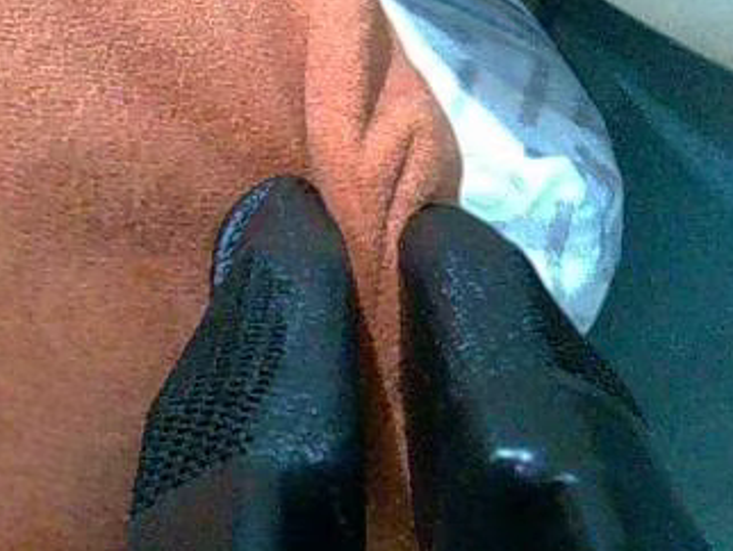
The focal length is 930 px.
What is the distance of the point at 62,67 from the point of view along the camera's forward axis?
0.300ft

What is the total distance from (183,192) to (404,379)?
3.1cm

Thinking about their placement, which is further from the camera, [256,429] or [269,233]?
[269,233]

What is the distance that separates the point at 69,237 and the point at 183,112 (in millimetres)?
19

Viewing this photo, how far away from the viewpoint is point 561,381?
0.069 m

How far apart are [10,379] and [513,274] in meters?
0.047

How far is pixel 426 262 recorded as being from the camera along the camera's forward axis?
86 mm

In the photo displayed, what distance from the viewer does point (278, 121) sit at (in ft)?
0.335

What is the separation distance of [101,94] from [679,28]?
14.8cm

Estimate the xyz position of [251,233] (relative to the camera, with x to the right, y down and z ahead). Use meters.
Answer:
(-0.011, -0.004, 0.088)

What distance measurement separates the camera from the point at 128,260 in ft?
0.307

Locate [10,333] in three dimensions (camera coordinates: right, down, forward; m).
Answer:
(-0.033, 0.005, 0.085)

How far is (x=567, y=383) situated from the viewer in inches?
2.72

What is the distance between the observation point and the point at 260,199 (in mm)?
95

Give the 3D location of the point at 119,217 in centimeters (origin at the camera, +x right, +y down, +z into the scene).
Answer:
(-2.5, -0.6, 9.3)

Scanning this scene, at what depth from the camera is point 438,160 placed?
0.322ft

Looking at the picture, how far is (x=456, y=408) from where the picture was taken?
2.70 inches

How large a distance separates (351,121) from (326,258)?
19mm

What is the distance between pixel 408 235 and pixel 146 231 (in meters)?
0.027
